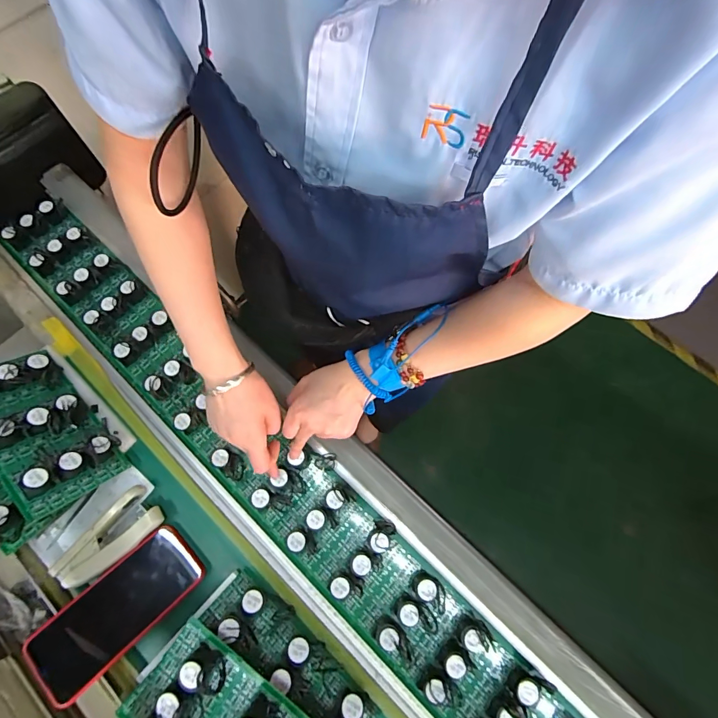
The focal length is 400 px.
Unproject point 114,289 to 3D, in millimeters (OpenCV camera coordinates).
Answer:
(-366, -103, 591)

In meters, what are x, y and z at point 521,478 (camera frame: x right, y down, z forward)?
(0.509, 0.376, 1.249)

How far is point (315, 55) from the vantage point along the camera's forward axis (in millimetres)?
193

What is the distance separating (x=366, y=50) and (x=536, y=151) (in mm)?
98

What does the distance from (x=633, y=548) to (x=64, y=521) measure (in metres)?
1.29

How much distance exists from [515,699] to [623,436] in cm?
105.6

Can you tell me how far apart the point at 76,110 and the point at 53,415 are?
48.5 centimetres

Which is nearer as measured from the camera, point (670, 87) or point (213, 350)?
point (670, 87)

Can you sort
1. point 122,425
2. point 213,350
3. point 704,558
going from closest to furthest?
point 213,350 → point 122,425 → point 704,558

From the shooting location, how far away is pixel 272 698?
0.35 m

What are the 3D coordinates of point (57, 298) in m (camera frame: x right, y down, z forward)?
(-0.435, -0.086, 0.570)

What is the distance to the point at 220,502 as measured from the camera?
0.48 metres

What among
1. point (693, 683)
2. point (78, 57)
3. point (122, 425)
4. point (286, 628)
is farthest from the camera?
point (693, 683)

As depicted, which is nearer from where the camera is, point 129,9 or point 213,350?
point 129,9

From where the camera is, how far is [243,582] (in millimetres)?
438

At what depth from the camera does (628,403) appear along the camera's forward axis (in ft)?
4.20

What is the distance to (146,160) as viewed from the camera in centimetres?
32.8

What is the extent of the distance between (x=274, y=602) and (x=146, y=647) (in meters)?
0.15

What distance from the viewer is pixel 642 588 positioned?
1.03 m

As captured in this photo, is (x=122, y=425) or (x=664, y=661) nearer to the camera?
(x=122, y=425)

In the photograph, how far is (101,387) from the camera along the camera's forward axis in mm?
522

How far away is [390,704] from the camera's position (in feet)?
1.35

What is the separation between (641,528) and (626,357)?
0.54 meters
